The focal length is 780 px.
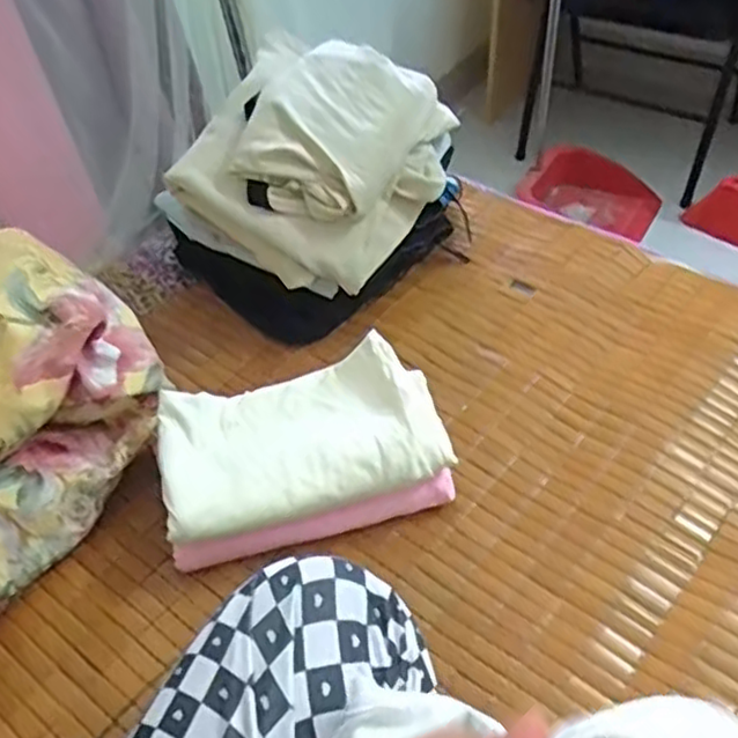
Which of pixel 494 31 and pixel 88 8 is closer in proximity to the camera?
pixel 88 8

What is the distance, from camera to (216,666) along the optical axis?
449 mm

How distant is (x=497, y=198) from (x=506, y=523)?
500 mm

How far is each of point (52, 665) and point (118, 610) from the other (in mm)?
59

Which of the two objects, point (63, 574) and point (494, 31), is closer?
point (63, 574)

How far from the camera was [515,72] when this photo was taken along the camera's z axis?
6.864 feet

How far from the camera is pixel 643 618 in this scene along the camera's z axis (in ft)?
2.004

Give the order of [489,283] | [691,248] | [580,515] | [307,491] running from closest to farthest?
[307,491] → [580,515] → [489,283] → [691,248]

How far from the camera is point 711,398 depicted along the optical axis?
29.53 inches

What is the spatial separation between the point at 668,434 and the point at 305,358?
35.1cm

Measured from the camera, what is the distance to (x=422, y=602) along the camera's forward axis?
2.012 ft

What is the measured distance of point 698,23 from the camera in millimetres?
1668

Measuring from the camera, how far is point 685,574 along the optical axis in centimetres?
62.7

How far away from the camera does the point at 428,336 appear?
0.797m

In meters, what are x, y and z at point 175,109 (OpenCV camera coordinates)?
(-0.256, -0.343, 1.031)

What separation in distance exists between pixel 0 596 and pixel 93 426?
159 mm

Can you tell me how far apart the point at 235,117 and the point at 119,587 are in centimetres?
45.0

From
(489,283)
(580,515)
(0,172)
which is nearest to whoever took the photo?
(580,515)

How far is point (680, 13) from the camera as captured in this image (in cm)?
165.7

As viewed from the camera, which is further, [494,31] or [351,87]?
[494,31]

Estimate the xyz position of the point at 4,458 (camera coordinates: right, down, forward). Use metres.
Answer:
(-0.284, 0.070, 0.607)

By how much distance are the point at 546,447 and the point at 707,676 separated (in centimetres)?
22.5

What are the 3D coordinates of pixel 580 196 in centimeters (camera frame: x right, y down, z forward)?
(49.1, -40.2, 181.5)
